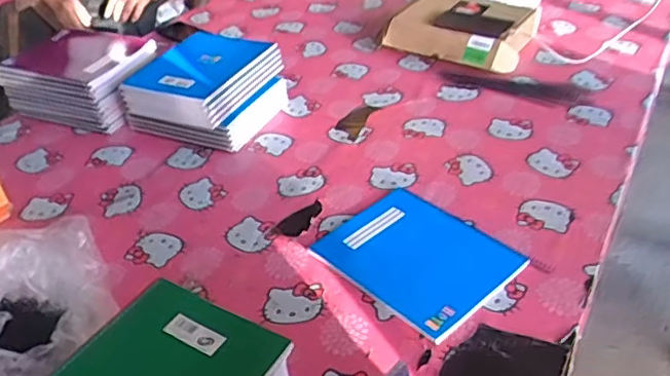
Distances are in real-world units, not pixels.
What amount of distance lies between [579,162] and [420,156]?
0.29m

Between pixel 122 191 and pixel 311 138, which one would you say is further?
pixel 311 138

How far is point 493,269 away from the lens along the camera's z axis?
908 millimetres

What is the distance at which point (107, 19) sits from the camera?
168.2 cm

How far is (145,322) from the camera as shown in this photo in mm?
715

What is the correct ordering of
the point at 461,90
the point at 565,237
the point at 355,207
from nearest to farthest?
the point at 565,237
the point at 355,207
the point at 461,90

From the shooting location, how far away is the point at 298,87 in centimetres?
142.6

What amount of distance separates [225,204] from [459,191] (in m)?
0.41

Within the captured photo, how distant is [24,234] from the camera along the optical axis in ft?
2.89

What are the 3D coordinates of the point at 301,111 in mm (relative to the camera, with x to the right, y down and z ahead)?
(-73, -166, 1349)

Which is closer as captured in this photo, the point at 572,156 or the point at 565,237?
the point at 565,237

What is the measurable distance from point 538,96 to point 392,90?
1.083 ft

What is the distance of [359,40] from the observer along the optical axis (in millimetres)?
1664

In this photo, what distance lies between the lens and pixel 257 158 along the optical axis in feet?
3.92

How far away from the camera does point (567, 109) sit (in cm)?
133.0

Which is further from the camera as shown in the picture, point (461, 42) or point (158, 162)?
point (461, 42)

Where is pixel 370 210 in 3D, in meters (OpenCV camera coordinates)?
(0.060, 0.037, 1.050)

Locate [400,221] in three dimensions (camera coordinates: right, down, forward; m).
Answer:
(0.105, 0.054, 1.002)

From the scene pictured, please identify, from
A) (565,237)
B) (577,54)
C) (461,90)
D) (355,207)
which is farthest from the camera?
(577,54)

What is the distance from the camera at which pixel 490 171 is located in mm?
1118

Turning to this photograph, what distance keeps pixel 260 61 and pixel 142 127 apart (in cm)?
28.2

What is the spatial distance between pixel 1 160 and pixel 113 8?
1.954 ft

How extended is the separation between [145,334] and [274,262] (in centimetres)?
28.3
